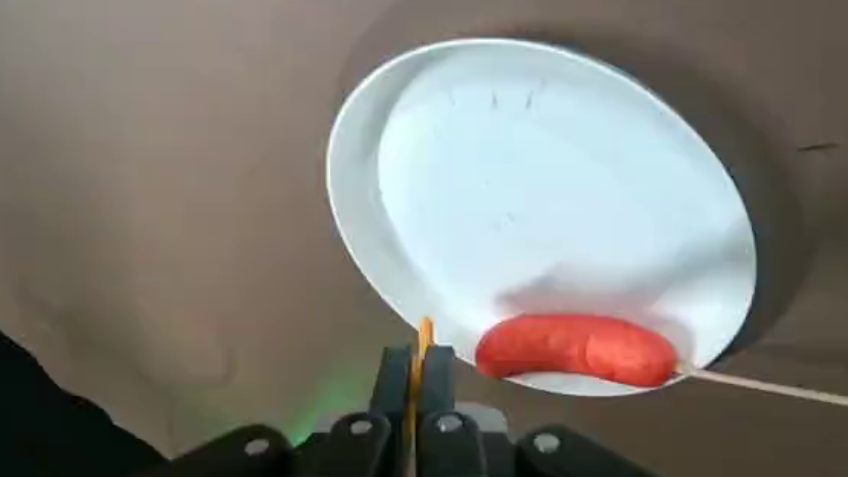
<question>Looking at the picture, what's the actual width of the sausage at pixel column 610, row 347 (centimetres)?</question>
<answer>It measures about 2.5 cm.</answer>
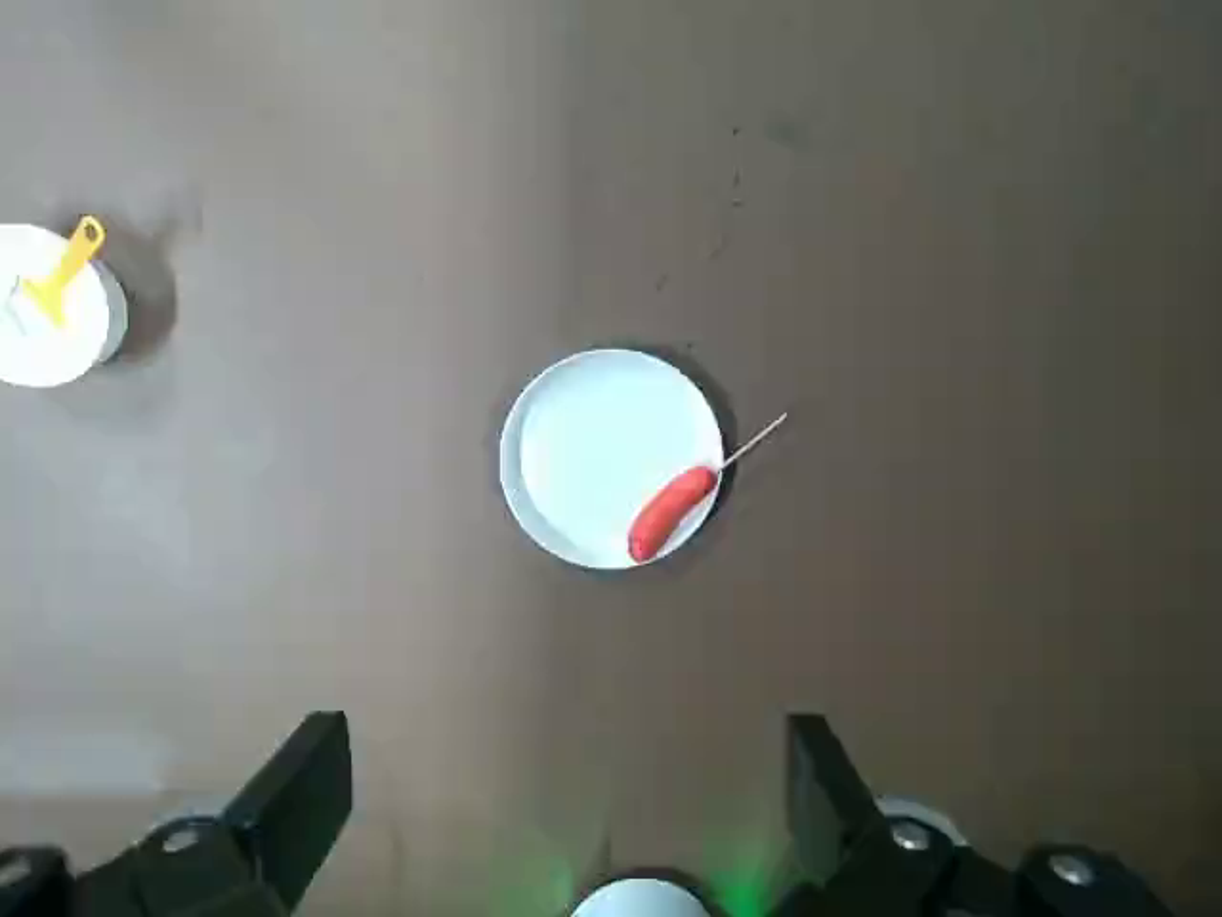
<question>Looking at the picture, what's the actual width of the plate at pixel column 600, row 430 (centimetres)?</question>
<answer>It measures about 18.4 cm.</answer>
